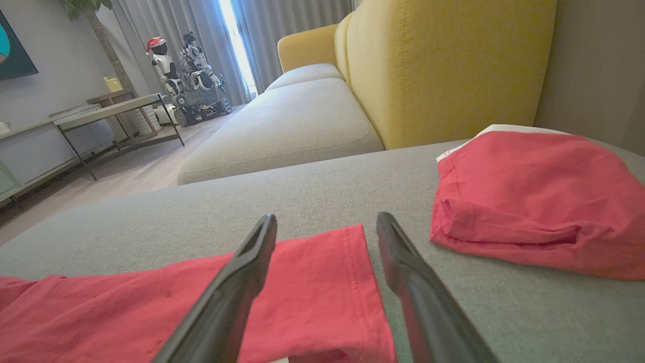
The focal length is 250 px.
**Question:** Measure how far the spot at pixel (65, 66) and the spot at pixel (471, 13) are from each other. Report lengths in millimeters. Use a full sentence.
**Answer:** A straight line from the spot at pixel (65, 66) to the spot at pixel (471, 13) would be 3341 mm long.

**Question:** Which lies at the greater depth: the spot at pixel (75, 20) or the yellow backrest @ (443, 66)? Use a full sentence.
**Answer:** Of the pair the spot at pixel (75, 20) and the yellow backrest @ (443, 66), the one farther out is the spot at pixel (75, 20).

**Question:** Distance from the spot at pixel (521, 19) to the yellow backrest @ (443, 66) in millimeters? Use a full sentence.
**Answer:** The segment joining the yellow backrest @ (443, 66) and the spot at pixel (521, 19) has a length of 143 mm.

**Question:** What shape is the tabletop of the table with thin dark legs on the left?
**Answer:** Long and rectangular

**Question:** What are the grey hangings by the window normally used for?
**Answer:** Blocking light and giving privacy

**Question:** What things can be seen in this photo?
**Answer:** A grey and yellow sofa, red cloths, two gripper fingers, a table, curtains, a plant, a wall picture and robots in the background.

